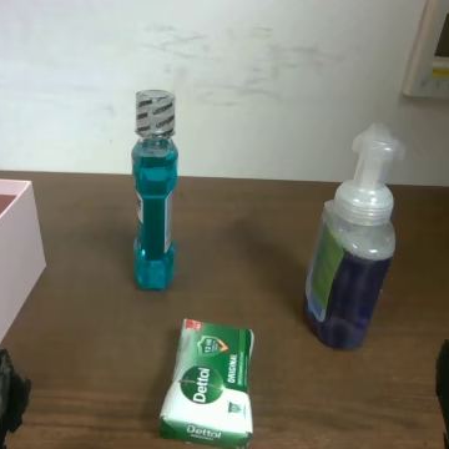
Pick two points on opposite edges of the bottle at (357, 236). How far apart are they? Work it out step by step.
Real size ≈ 17.9 cm
Opposite edges: (331, 345), (384, 126)
Size in the image = √((384 − 331)² + (345 − 126)²) = 225 px
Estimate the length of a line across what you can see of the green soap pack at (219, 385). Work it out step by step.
Real size ≈ 4.8 cm
Opposite edges: (174, 378), (248, 390)
Size in the image = √((248 − 174)² + (390 − 378)²) = 75 px
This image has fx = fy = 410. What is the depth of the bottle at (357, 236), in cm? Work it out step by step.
Depth = focal length × real size ÷ size in the image = 410 × 17.9 ÷ 225 = 32.6 cm
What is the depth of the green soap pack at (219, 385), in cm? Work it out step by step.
Depth = focal length × real size ÷ size in the image = 410 × 4.8 ÷ 75 = 26.2 cm
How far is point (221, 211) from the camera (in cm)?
54.0
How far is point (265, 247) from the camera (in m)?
0.468
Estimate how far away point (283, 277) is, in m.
0.419
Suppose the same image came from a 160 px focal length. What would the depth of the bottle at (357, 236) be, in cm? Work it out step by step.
Depth = focal length × real size ÷ size in the image = 160 × 17.9 ÷ 225 = 12.7 cm
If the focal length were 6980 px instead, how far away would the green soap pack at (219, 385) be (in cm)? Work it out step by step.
Depth = focal length × real size ÷ size in the image = 6980 × 4.8 ÷ 75 = 446.7 cm
